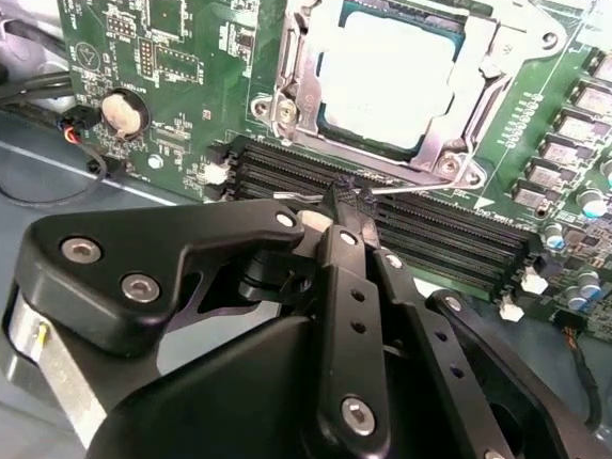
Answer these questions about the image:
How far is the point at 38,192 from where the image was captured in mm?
213

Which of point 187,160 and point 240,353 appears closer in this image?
point 240,353

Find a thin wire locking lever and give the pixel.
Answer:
[409, 188]

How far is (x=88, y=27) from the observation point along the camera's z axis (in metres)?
0.18

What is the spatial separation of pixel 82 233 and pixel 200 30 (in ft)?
0.41

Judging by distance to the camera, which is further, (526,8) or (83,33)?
(83,33)

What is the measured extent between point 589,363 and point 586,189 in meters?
0.09

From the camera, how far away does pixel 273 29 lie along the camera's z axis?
0.534 feet

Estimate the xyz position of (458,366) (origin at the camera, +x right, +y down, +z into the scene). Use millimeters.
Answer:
(31, 28, 85)

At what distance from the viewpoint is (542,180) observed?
161 millimetres

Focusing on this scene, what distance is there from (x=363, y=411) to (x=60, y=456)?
117 mm

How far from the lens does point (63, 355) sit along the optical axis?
6.7 cm

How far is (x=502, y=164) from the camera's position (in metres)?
0.17

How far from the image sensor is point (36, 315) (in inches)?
2.75

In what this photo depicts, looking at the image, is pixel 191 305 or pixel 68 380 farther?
pixel 191 305

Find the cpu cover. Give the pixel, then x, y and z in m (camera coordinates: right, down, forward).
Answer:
(297, 70), at (-0.003, -0.061, 0.164)

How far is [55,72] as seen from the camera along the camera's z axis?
22.3 cm

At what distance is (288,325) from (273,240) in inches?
1.10

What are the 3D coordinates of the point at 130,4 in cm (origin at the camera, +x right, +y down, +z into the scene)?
(-7.1, -9.2, 17.3)
